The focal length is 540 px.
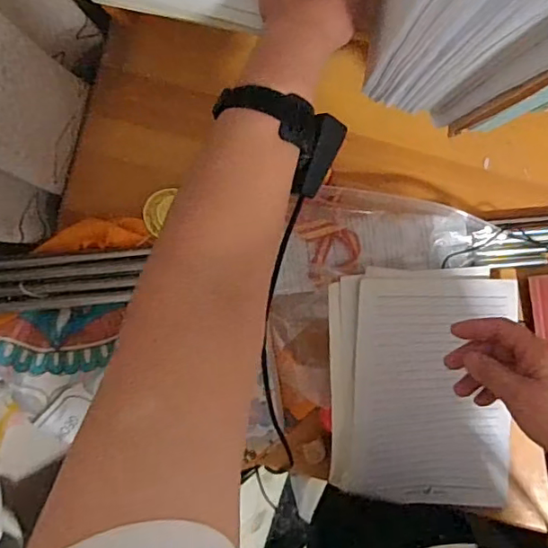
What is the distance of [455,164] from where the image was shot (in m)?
0.624

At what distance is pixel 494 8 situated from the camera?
0.856ft

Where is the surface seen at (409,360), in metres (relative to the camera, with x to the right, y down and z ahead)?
(0.151, 0.094, 0.605)

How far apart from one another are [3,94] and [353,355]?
0.415 m

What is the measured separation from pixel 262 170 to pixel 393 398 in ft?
1.145

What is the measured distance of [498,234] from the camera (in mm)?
594

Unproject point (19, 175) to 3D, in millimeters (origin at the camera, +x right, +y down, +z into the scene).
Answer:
(-253, -102, 563)

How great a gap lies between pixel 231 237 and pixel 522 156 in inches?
17.76

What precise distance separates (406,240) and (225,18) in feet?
1.000

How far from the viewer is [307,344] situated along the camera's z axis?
0.632 metres

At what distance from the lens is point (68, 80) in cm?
60.8

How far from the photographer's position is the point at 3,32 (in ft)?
1.456

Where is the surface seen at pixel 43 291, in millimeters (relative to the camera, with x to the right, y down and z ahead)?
(-260, 16, 658)

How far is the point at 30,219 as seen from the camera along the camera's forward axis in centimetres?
63.7

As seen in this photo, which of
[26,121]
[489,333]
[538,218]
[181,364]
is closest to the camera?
[181,364]

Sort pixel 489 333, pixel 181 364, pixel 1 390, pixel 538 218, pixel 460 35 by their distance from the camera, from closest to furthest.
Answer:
pixel 181 364 < pixel 460 35 < pixel 489 333 < pixel 538 218 < pixel 1 390

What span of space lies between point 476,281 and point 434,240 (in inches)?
2.62

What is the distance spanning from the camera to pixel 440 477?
63.4 centimetres

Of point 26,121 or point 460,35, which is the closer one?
point 460,35

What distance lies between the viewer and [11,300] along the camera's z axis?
2.134 feet

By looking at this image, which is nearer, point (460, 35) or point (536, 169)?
point (460, 35)

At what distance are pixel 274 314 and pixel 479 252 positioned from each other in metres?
0.245

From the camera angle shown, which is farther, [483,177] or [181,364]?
[483,177]
